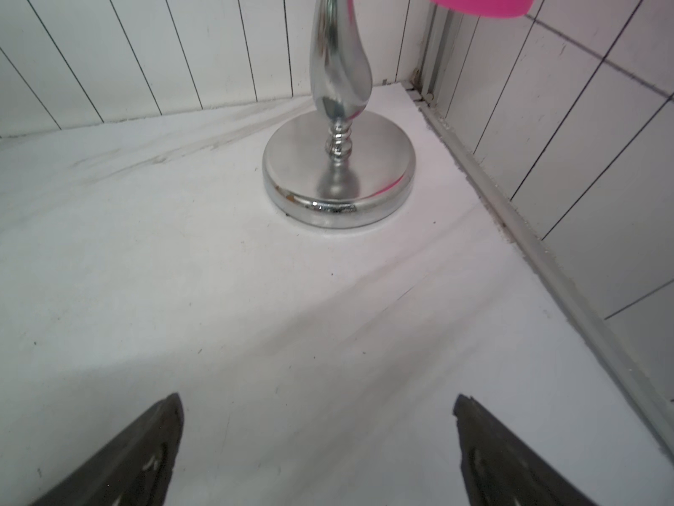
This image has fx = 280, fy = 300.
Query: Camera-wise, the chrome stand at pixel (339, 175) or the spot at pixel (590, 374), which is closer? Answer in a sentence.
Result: Comparing the chrome stand at pixel (339, 175) and the spot at pixel (590, 374), the smaller distance from the camera belongs to the spot at pixel (590, 374).
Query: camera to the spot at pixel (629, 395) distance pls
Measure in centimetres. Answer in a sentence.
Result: The spot at pixel (629, 395) is at a depth of 17.9 centimetres.
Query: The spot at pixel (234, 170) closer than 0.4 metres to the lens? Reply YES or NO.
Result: YES
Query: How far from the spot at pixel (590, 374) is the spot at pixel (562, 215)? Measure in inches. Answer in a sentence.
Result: Measured in 3D, the distance from the spot at pixel (562, 215) to the spot at pixel (590, 374) is 5.8 inches.
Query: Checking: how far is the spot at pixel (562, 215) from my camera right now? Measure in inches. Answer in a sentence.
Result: The camera is separated from the spot at pixel (562, 215) by 10.9 inches.
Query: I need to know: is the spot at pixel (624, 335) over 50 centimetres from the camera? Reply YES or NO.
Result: NO
